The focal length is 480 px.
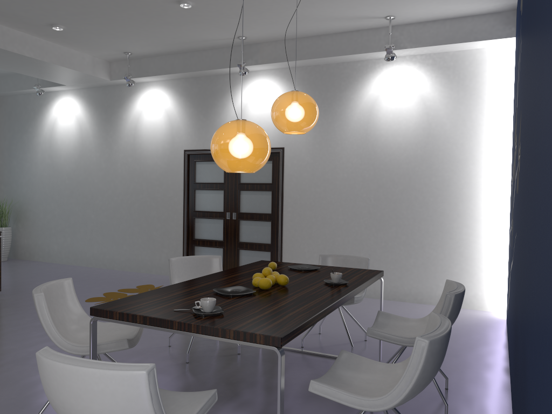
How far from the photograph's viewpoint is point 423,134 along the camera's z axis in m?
6.11

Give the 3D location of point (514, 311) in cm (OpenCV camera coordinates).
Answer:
(165, 72, 330)

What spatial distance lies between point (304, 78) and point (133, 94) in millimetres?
3095

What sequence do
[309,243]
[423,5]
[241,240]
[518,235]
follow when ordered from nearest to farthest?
[518,235], [423,5], [309,243], [241,240]

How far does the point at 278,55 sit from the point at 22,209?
19.9 feet

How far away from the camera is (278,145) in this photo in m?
6.97

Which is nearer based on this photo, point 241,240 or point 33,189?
point 241,240

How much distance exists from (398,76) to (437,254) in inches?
92.6

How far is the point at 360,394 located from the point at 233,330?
0.66 metres

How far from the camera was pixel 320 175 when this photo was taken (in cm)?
671

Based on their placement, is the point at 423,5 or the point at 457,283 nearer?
the point at 457,283

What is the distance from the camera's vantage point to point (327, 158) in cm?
666

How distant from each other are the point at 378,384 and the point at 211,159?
18.2ft

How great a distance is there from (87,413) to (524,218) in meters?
2.21

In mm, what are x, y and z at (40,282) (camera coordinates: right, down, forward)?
(-3501, 1127, 7113)

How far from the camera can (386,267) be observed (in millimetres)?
6345

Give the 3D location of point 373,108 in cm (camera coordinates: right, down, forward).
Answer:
(130, -132, 637)

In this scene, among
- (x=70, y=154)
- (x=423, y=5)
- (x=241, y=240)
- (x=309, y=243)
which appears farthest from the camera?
(x=70, y=154)

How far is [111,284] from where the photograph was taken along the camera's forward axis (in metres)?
7.09

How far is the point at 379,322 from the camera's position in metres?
3.47

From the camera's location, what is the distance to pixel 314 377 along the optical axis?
3666 millimetres

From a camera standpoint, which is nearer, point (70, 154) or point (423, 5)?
point (423, 5)

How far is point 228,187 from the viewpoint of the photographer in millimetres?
7371
